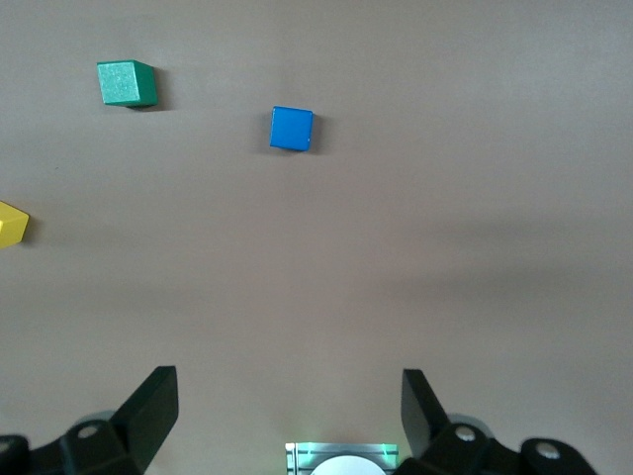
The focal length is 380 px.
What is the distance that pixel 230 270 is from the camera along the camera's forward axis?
0.585m

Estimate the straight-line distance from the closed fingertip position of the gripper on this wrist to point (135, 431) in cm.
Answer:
6.6

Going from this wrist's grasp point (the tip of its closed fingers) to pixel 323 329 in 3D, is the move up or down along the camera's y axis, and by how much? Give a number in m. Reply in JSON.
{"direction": "down", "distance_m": 0.082}

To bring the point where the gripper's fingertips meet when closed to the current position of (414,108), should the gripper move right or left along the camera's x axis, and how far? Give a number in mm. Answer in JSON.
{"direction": "right", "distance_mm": 140}

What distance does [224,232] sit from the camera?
0.570m

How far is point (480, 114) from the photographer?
1.685 feet

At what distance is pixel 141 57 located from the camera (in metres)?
0.511

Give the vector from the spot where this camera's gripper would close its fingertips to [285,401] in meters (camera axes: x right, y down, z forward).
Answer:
(-0.046, 0.213, 0.479)

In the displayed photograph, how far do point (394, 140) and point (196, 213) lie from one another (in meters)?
0.303

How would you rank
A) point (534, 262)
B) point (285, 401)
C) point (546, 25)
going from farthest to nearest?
point (285, 401) → point (534, 262) → point (546, 25)

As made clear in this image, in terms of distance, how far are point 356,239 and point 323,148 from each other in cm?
13.9

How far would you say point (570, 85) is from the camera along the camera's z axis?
1.641ft

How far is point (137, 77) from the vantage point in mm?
475

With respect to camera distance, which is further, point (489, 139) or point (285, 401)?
point (285, 401)

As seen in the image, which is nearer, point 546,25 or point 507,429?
point 546,25

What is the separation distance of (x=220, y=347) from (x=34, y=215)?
0.347m

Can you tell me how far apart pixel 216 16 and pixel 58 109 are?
25.8cm

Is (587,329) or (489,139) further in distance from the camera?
(587,329)

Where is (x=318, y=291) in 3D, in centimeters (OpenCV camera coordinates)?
(0.0, 8.0, 58.9)

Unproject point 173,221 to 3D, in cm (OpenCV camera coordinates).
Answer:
(-21.6, -2.7, 56.8)

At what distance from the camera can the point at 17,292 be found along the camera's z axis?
0.608 meters

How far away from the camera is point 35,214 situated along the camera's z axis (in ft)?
1.881

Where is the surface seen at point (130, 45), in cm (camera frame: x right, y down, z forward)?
(-25.3, -26.0, 50.7)

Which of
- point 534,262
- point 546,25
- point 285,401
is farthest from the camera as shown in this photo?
point 285,401

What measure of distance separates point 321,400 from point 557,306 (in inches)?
15.79

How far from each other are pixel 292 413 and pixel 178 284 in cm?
28.9

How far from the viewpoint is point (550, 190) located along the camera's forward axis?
21.11 inches
